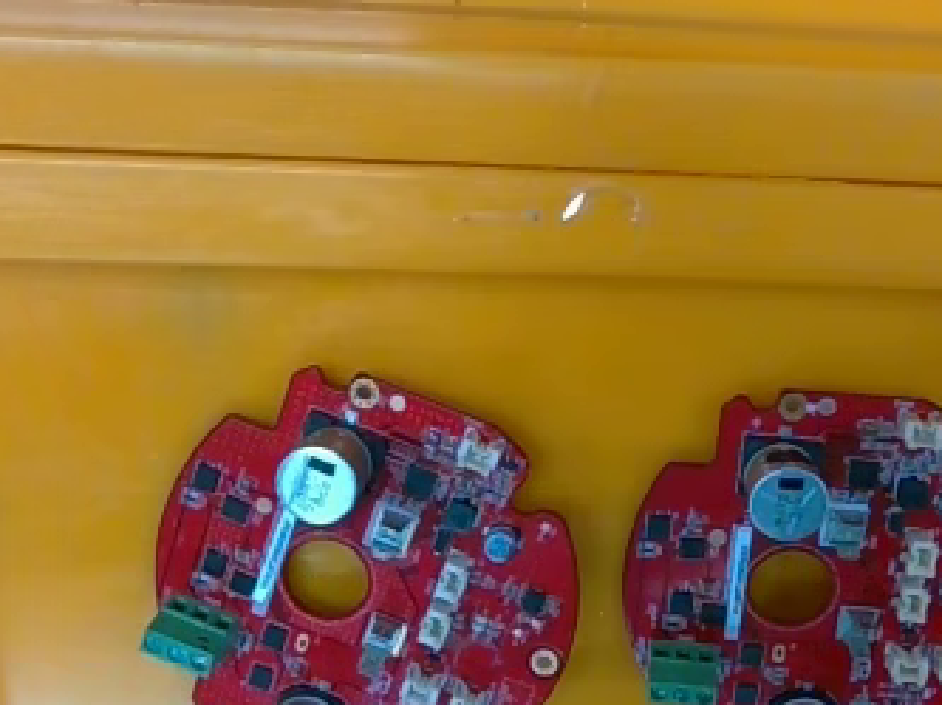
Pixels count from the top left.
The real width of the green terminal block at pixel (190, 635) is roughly 1.7 centimeters.
